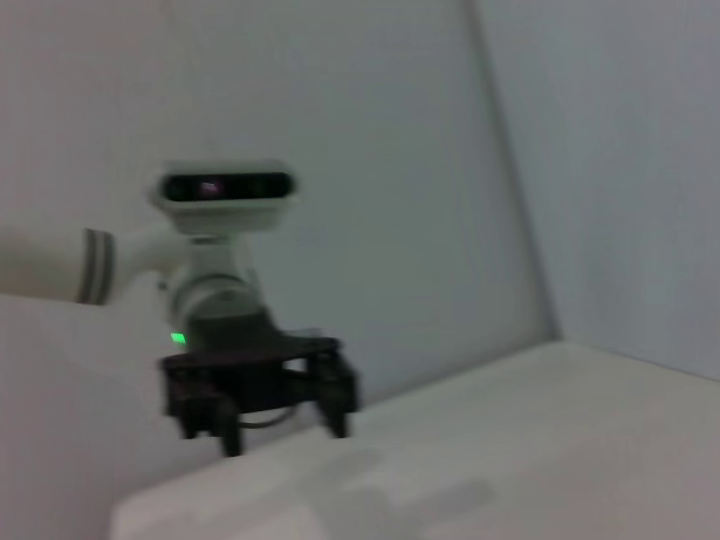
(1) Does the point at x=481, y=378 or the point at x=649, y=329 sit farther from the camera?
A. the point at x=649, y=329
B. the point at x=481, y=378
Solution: B
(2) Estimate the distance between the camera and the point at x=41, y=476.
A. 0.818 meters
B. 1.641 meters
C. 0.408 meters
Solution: A
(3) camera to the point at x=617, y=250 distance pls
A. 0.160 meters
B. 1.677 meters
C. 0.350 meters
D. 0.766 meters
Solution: D
